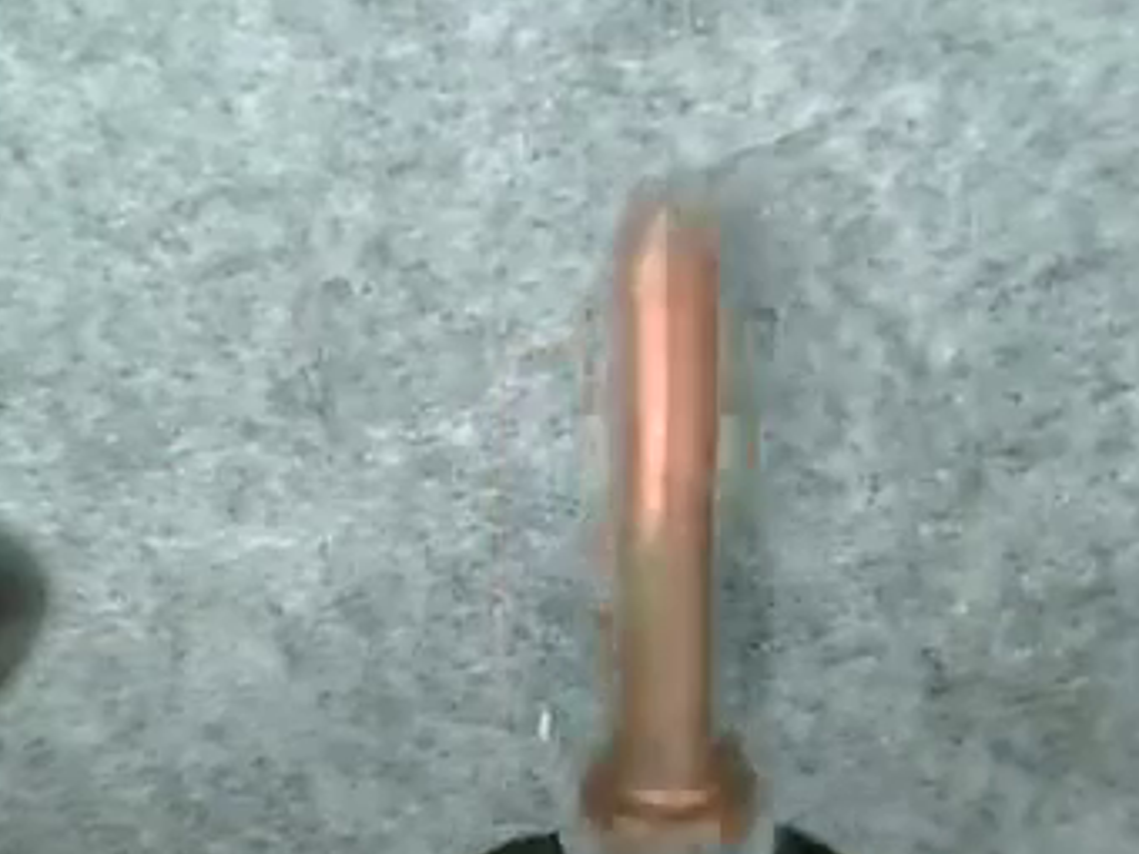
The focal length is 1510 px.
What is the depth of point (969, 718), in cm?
17.6
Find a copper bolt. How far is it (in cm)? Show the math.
Location: (661, 771)
Opposite edges: (666, 829), (702, 211)
Apparent size = √((702 - 666)² + (829 - 211)²) = 619 px
Real size ≈ 6.7 cm
Distance = focal length × real size / apparent size = 1510 × 6.7 / 619 = 16.3 cm
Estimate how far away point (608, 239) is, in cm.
15.4
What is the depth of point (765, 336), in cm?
15.7
